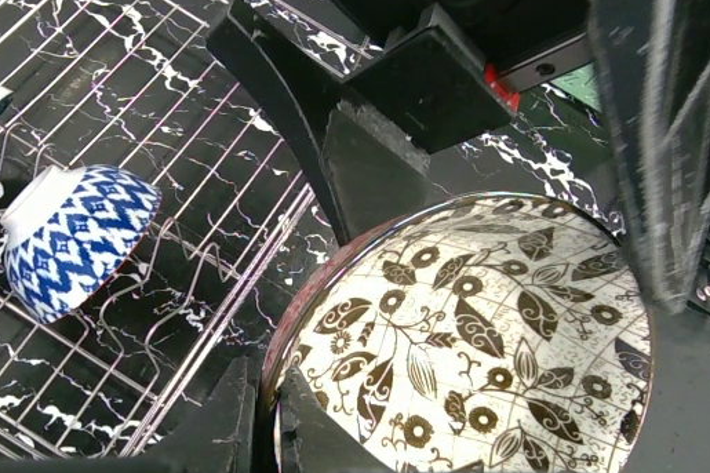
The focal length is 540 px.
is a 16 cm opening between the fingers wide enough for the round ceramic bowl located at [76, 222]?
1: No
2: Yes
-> 2: Yes
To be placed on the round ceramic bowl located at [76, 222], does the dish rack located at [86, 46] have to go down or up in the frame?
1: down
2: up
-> 1: down
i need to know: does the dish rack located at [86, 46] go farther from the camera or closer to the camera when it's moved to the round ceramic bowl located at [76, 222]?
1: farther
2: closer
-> 2: closer
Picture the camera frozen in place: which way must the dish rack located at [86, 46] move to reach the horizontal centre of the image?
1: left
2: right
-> 2: right
